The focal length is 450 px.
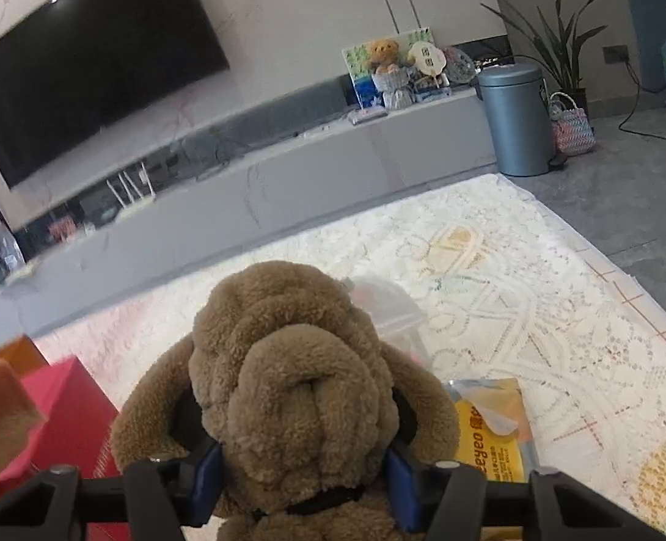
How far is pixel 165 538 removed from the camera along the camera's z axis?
0.195 feet

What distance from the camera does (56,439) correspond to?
9.40 inches

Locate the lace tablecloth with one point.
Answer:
[558,349]

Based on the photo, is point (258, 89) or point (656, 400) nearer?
point (656, 400)

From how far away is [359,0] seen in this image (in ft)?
5.532

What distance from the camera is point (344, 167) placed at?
5.812 ft

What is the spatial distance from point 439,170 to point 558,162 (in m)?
0.483

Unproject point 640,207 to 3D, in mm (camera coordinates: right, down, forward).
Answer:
(950, -227, 1182)

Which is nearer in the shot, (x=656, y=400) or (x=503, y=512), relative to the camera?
(x=503, y=512)

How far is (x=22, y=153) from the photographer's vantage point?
173.0 centimetres

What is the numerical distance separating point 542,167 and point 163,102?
5.131 feet

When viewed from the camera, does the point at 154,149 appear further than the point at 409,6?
Yes

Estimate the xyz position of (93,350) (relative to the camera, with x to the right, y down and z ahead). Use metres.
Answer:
(-0.335, 0.104, 0.575)

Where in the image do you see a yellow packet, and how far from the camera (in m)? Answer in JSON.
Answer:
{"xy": [491, 435], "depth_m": 0.219}

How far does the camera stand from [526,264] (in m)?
0.421

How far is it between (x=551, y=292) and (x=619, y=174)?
54.02 inches

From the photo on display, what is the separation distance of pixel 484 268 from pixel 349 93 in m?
1.646

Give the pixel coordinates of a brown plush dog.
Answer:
[296, 398]

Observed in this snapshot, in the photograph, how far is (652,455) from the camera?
21.2 centimetres

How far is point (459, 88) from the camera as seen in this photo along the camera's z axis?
68.46 inches
